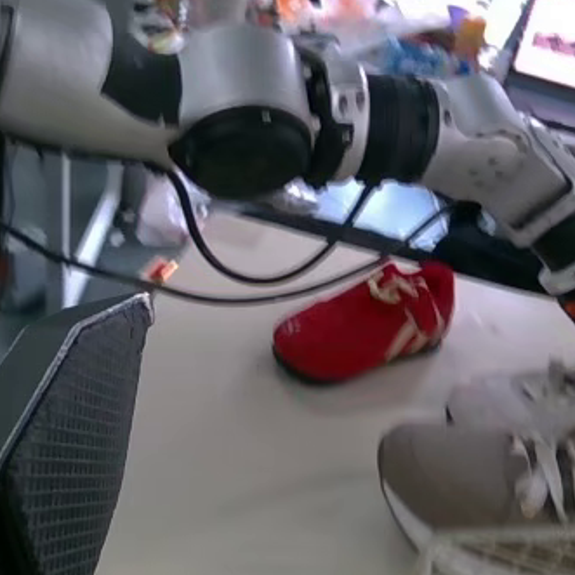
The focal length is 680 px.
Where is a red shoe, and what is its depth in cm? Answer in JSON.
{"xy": [391, 317], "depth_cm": 51.9}
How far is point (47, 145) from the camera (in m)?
0.308
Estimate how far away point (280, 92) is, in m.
0.311
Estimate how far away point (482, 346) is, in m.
0.596
